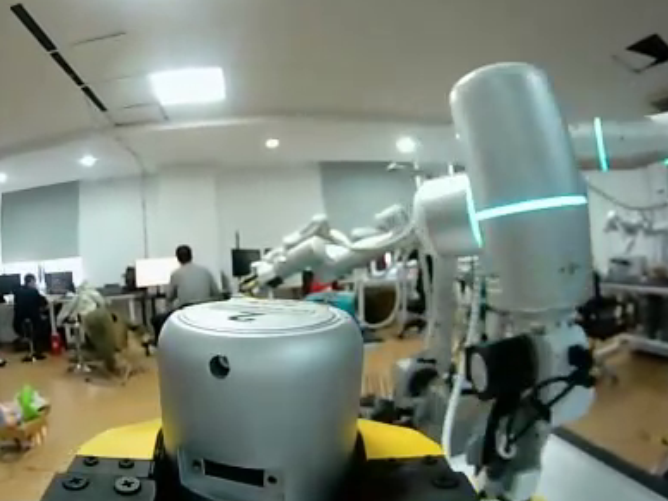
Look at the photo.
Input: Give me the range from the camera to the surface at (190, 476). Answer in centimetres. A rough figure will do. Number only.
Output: 7
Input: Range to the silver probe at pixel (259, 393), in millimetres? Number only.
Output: 67
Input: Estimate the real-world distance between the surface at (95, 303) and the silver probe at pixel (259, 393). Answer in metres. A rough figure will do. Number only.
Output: 4.02
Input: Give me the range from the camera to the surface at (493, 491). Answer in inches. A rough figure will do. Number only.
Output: 9
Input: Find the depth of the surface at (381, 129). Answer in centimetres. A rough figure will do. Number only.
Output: 421
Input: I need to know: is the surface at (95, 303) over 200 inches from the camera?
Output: no
